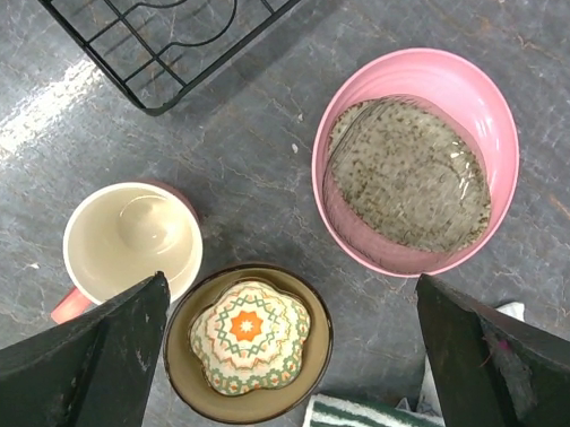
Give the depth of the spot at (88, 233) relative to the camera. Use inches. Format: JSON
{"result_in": 11.2}
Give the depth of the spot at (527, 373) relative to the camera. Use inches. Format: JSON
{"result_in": 3.0}
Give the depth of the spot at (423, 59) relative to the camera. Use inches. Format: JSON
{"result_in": 14.8}
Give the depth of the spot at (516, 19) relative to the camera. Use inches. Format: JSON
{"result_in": 16.3}
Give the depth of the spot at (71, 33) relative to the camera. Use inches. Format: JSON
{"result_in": 12.3}
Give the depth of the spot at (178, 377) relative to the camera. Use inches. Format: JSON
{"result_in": 13.0}
